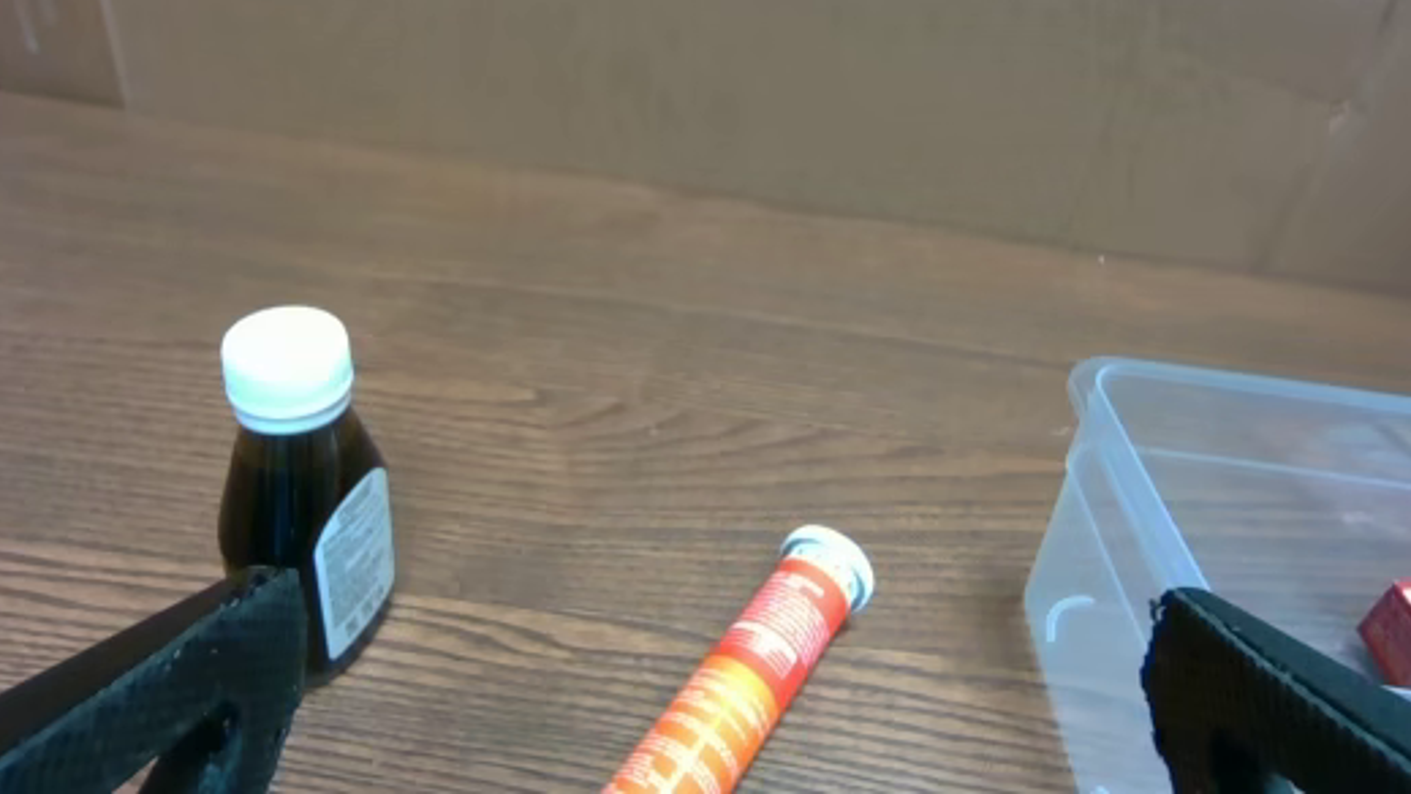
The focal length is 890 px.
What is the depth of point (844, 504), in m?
0.36
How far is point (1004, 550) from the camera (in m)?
0.35
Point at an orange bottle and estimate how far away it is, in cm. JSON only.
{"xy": [694, 754], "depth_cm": 22.5}
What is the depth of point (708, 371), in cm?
43.1
